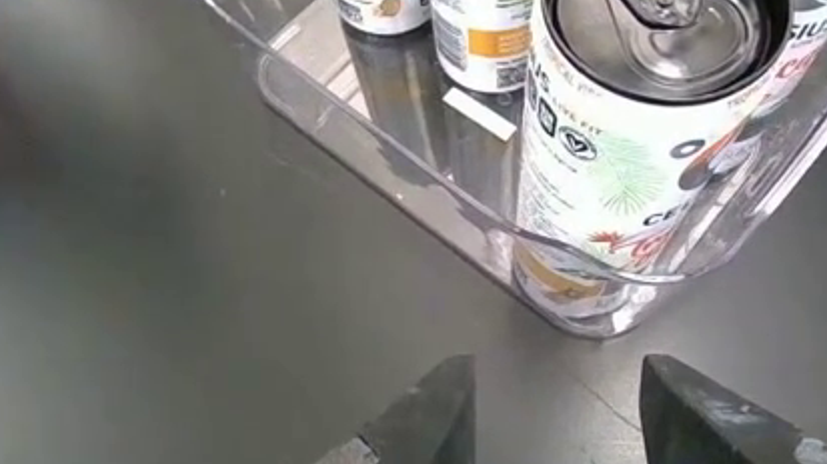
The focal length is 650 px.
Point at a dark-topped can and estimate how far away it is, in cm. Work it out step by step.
Location: (659, 9)
Opposite edges: (534, 33), (740, 125)
Span in pixels = √((740 - 534)² + (125 - 33)²) = 226 px
Physical span ≈ 5.1 cm
Distance = focal length · physical span / span in pixels = 650 · 5.1 / 226 = 14.7 cm
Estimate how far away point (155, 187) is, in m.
0.310
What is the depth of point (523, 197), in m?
0.216
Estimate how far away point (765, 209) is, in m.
0.298
